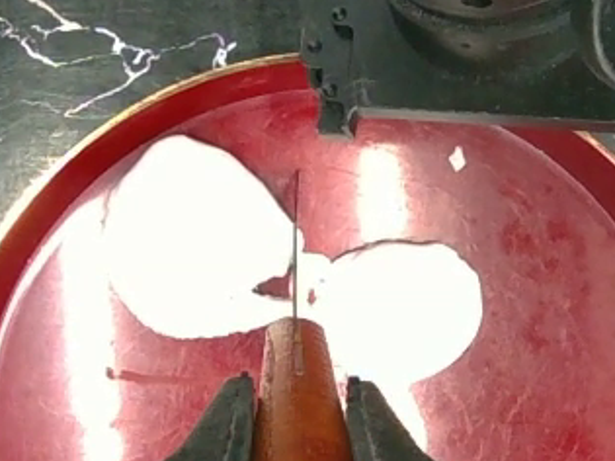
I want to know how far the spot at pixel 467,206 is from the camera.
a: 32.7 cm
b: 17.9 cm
a
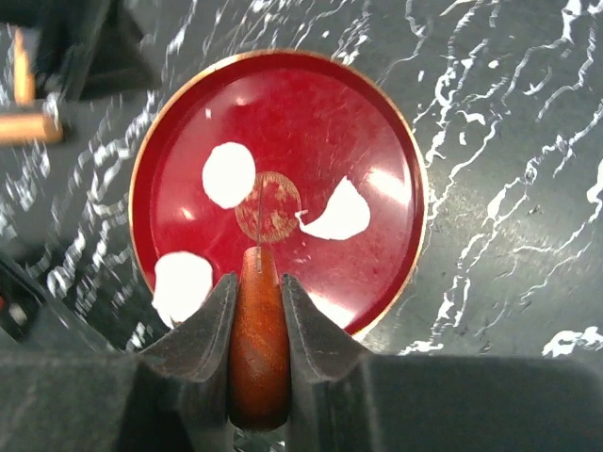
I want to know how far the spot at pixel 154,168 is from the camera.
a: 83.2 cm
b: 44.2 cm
b
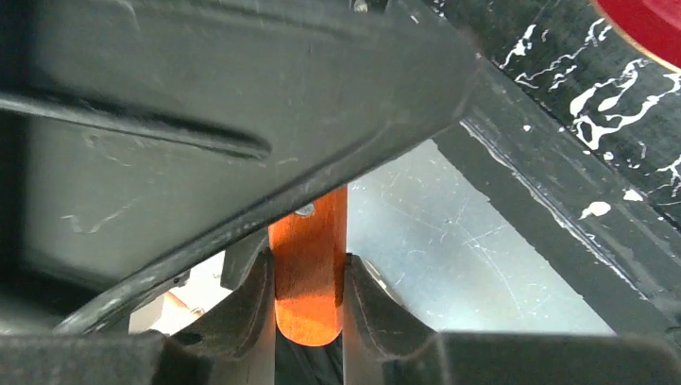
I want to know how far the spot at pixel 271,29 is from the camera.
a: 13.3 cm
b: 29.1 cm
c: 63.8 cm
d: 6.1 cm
d
